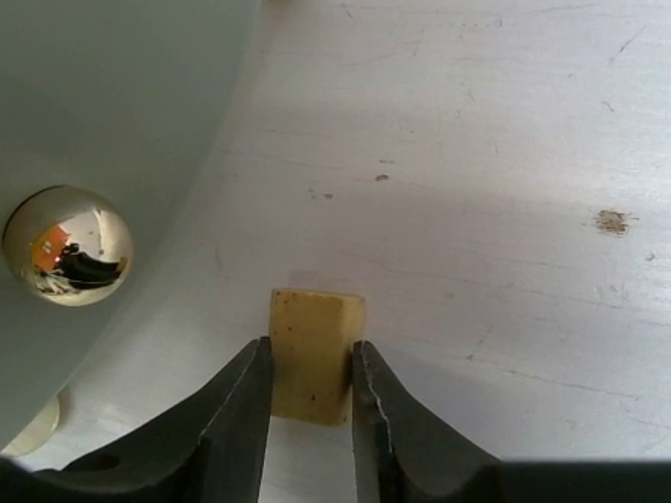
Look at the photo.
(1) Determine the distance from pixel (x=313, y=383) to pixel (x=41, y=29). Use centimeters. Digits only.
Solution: 9.6
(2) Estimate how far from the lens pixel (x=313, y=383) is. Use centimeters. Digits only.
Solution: 15.0
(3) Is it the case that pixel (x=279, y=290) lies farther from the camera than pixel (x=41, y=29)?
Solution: yes
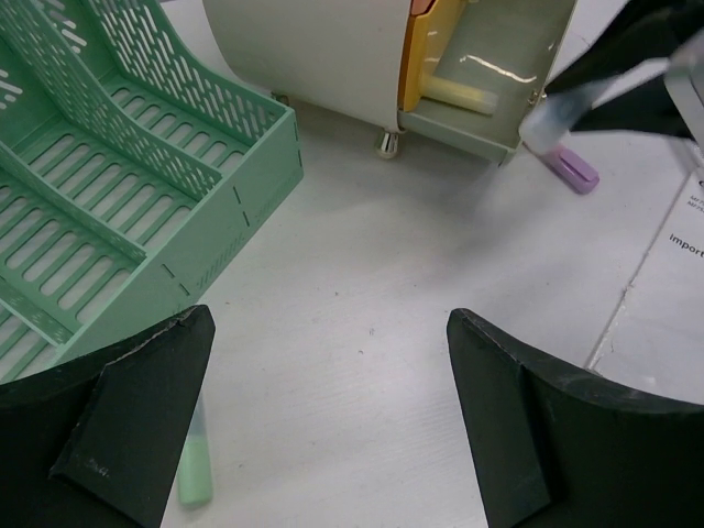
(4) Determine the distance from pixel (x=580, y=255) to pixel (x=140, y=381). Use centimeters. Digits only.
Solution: 39.5
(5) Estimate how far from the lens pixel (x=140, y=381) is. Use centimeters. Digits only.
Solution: 9.9
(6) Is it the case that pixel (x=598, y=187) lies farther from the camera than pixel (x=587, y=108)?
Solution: yes
